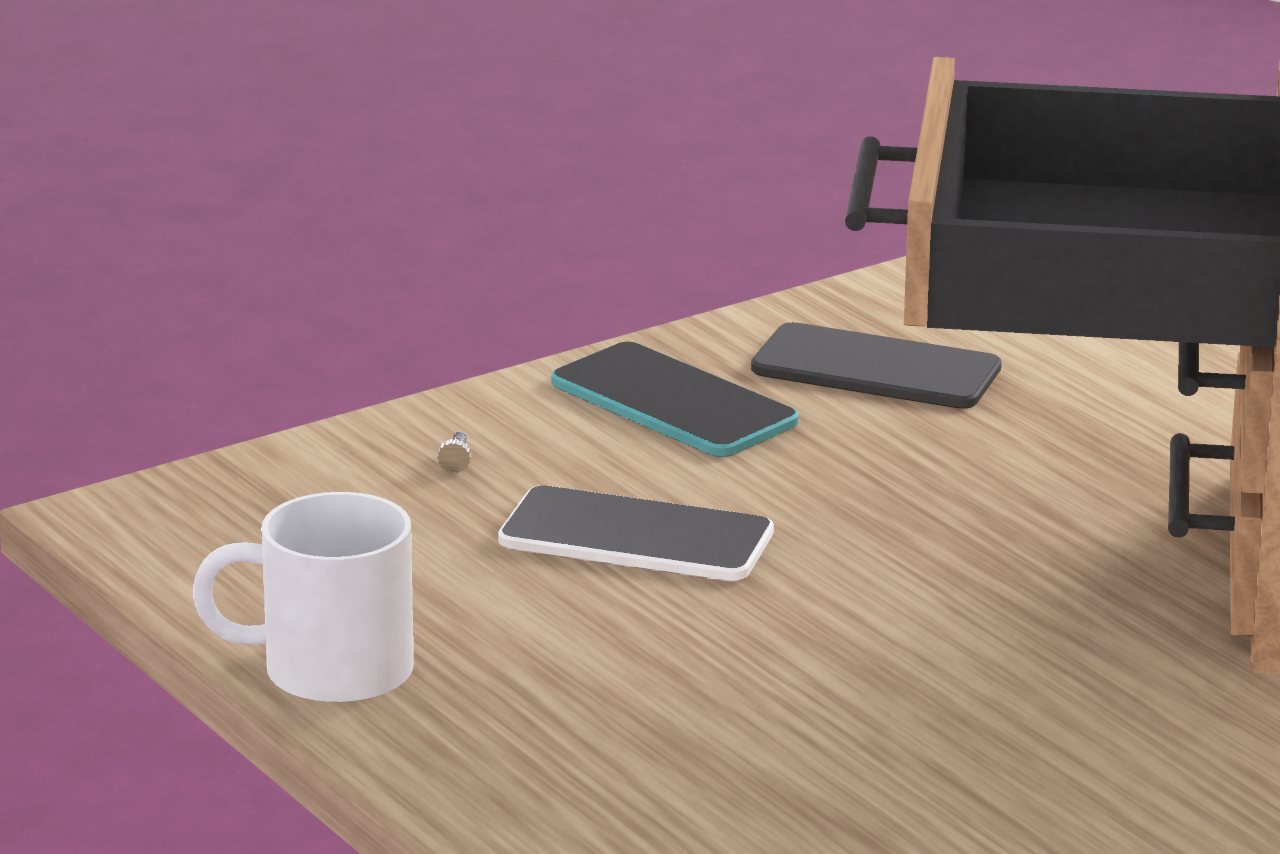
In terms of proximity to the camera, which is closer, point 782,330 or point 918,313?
point 918,313

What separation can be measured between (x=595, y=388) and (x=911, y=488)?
0.21 m

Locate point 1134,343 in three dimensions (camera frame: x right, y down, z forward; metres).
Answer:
(0.305, -0.051, 2.591)

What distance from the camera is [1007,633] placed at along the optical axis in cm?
225.4

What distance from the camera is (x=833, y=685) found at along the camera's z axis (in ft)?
7.22

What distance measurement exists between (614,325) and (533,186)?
1.284 feet

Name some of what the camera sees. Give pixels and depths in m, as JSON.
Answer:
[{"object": "phone", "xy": [637, 533], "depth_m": 2.339}]

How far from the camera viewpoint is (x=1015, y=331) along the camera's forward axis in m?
2.17

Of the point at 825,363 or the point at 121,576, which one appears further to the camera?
the point at 825,363

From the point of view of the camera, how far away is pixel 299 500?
2.21 m

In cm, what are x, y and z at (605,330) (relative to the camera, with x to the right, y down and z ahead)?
(-3.6, -10.1, 441.3)

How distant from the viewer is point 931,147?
2.21 m

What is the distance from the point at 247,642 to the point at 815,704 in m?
0.30

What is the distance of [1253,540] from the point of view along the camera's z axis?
2.20 meters

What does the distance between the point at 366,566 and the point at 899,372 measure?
0.49m

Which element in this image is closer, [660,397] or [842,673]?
[842,673]

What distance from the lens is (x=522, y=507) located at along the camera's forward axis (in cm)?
236.7

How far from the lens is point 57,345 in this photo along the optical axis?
4.37 metres
